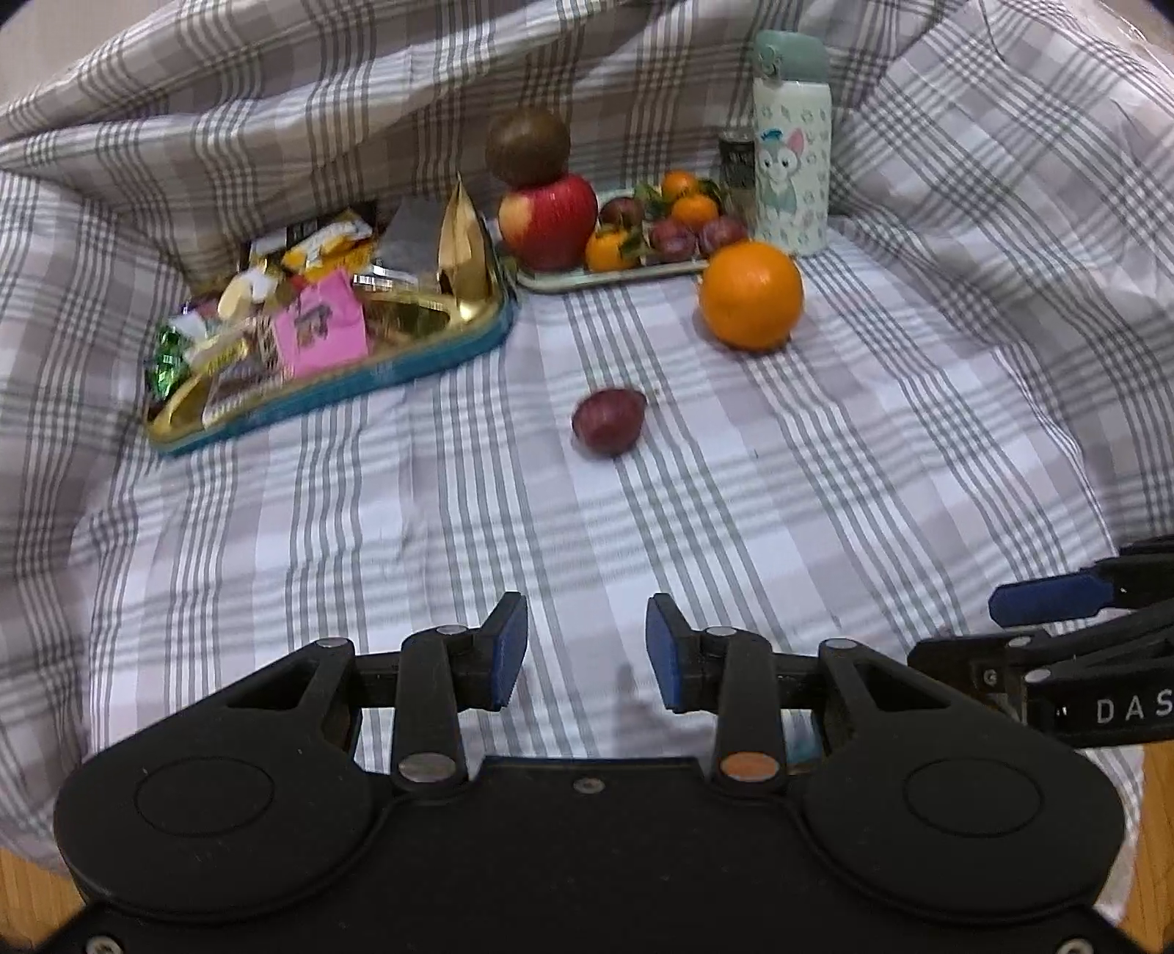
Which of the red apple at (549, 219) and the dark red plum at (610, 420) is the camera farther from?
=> the red apple
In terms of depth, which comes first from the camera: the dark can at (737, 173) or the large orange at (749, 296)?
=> the large orange
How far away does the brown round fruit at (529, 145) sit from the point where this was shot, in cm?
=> 32.5 cm
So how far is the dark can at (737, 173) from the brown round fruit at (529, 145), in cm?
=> 20.5 cm
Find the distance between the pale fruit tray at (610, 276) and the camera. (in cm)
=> 38.3 cm
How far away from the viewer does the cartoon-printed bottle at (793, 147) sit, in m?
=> 0.345 m
